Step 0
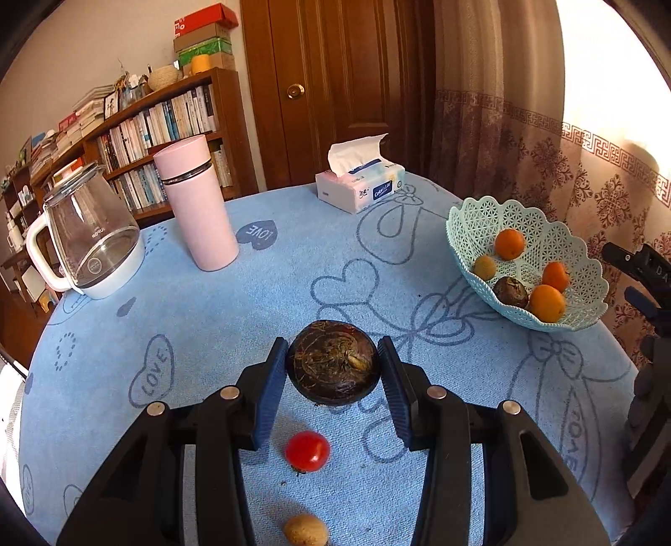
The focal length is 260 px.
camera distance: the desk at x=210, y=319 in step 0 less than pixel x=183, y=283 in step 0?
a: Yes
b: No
a
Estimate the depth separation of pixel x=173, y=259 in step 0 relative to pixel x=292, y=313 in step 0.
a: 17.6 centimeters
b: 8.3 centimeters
b
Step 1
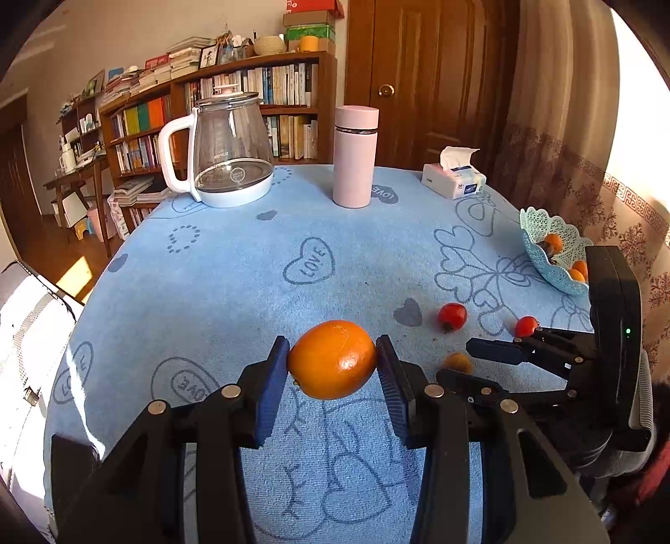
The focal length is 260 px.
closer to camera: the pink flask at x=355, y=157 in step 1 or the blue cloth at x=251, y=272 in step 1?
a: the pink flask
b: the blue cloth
b
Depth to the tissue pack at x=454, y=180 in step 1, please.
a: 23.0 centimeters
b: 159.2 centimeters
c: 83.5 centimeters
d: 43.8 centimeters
d
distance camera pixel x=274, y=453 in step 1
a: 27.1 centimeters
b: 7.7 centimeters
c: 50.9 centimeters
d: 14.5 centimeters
d
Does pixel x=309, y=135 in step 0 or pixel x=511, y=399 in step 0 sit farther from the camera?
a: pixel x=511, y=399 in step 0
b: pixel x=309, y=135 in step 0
b
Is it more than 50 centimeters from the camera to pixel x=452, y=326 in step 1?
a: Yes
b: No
b
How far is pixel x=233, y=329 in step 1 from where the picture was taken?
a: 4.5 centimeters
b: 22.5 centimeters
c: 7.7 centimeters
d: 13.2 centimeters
b
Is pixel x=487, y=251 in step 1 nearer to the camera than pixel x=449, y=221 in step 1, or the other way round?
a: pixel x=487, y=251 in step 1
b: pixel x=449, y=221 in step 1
a
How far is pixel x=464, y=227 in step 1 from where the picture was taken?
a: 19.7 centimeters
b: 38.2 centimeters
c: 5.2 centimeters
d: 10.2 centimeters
b
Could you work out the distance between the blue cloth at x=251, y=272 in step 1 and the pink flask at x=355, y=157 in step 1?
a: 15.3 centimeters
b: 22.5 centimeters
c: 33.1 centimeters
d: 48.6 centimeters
b
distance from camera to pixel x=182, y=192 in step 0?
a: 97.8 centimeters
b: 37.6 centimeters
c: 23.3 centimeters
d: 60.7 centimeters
c
